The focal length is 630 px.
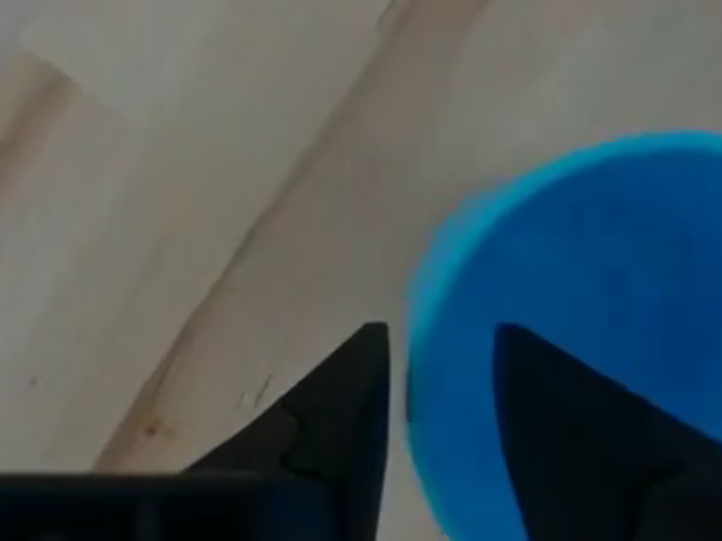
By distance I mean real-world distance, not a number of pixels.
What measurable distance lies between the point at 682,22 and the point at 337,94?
11.0 cm

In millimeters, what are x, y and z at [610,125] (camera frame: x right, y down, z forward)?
(78, -46, 193)

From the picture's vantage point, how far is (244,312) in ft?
0.66

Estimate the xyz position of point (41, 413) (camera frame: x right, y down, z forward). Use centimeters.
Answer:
(-10.2, 4.6, 20.7)

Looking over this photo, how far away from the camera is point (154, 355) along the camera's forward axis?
0.671 ft

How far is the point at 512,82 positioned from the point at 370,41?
4.6 cm

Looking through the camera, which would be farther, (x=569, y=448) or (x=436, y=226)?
(x=436, y=226)

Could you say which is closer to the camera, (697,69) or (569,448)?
(569,448)

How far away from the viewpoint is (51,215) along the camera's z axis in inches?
7.93

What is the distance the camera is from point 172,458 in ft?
0.68

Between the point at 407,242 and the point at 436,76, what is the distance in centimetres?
5.2

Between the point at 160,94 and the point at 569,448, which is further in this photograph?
the point at 160,94

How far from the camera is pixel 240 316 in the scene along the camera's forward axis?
0.664 feet

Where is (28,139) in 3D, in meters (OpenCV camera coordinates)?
(-0.104, -0.041, 0.200)

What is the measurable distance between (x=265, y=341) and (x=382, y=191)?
0.06 m

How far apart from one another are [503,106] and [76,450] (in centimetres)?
17.5

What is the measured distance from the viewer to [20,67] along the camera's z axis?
7.79 inches

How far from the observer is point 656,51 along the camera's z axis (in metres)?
0.19

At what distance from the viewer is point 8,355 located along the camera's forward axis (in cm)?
20.6

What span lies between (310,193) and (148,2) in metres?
0.08

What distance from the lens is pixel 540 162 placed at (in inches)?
7.68
